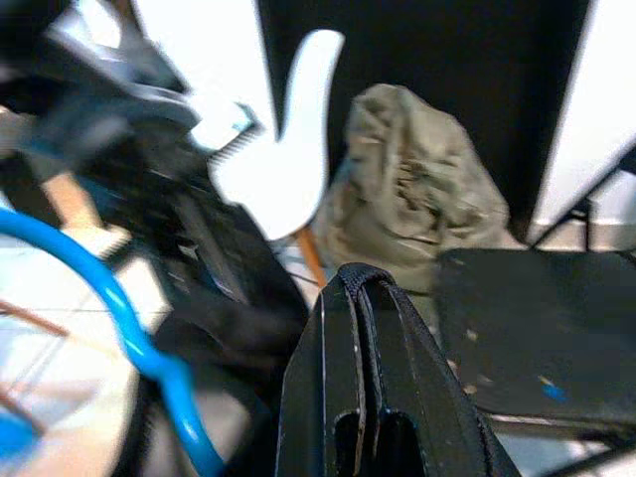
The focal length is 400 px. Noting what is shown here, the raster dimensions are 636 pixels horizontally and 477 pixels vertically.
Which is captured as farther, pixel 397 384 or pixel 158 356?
pixel 158 356

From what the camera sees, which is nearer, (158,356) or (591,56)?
(158,356)

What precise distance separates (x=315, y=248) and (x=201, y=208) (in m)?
0.979

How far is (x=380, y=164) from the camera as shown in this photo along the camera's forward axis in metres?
0.966

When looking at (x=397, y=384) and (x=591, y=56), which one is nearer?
(x=397, y=384)

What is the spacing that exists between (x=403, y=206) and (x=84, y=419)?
0.927m

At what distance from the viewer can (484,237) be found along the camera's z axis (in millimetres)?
924

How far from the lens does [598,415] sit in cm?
52.3

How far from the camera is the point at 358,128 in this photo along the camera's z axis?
3.467ft

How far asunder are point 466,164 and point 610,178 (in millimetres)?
300

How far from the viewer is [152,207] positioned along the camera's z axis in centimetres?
15.5

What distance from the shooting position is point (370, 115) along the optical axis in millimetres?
1054

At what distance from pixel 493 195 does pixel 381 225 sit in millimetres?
274

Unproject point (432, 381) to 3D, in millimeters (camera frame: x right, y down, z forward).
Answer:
(19, 25, 66)

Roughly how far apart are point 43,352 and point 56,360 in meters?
0.061

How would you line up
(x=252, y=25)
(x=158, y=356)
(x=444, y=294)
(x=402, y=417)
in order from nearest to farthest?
(x=402, y=417) → (x=158, y=356) → (x=444, y=294) → (x=252, y=25)

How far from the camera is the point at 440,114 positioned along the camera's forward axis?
103.2 cm

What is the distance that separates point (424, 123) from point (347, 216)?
316 mm

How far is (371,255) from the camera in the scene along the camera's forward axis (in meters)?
1.070

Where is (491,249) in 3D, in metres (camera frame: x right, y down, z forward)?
(0.352, 0.040, 0.807)

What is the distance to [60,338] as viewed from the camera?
119.6 centimetres

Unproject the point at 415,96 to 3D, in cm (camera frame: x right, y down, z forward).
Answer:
(26.2, -35.2, 106.1)

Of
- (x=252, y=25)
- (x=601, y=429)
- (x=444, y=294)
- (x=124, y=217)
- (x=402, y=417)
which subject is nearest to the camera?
(x=402, y=417)
